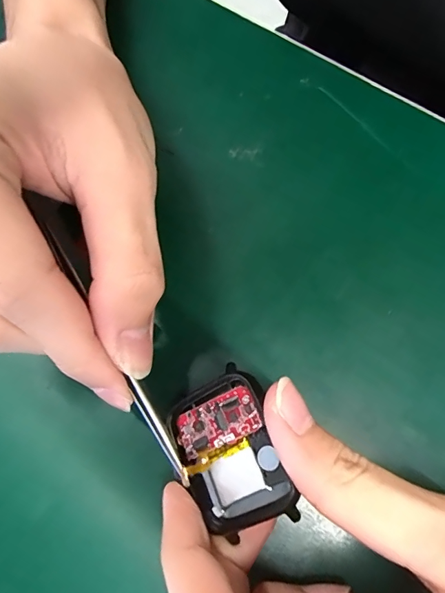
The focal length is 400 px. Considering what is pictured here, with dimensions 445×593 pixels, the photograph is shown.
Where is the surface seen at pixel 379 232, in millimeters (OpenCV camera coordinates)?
(67, -27, 170)

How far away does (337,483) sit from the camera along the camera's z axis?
4.08 inches

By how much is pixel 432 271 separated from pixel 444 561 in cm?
10.7

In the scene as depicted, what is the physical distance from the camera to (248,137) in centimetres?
19.5

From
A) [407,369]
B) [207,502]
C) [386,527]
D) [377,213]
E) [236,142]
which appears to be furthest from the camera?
[236,142]

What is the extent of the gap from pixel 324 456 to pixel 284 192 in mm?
114

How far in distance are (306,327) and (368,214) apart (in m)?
0.06

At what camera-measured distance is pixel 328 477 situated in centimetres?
10.5

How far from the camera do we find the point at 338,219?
0.17 meters

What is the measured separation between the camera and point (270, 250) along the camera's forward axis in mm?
170

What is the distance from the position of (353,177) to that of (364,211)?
0.70 inches

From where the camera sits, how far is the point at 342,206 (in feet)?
0.57

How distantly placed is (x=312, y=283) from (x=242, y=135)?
84 mm

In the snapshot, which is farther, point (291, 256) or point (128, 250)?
point (291, 256)

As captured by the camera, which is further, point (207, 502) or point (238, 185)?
point (238, 185)

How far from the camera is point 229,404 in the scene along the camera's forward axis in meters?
0.13

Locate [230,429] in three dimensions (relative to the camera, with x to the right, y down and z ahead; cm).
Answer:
(0.3, 4.3, 12.7)

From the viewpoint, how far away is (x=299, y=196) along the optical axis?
0.18 metres

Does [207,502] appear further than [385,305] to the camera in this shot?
No

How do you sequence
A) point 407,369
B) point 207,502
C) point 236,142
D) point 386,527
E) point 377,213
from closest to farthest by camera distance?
1. point 386,527
2. point 207,502
3. point 407,369
4. point 377,213
5. point 236,142

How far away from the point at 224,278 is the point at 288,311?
30 millimetres

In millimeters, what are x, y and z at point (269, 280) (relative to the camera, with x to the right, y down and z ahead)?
(20, -7, 166)

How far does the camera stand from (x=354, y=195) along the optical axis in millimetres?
176
